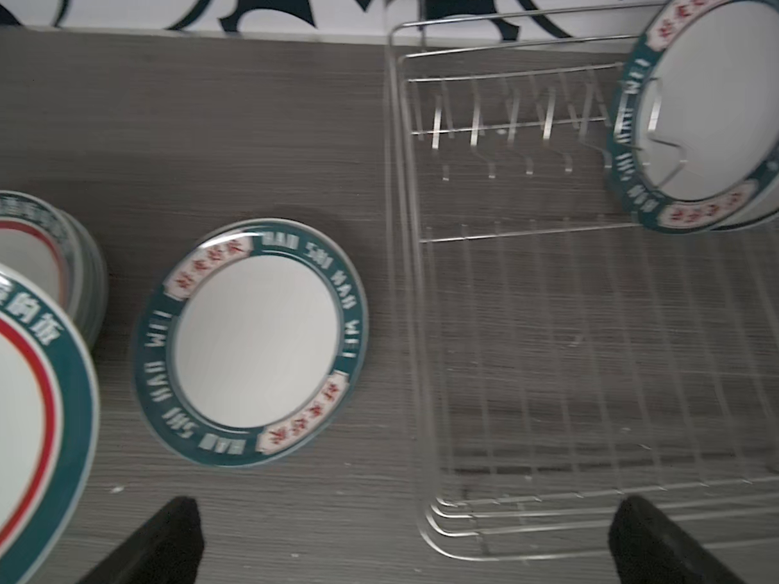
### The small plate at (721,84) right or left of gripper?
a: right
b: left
a

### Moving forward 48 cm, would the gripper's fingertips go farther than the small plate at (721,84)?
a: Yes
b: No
a

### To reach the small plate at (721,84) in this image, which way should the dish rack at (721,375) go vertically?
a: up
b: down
a

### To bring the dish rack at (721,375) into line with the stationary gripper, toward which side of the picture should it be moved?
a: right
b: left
b

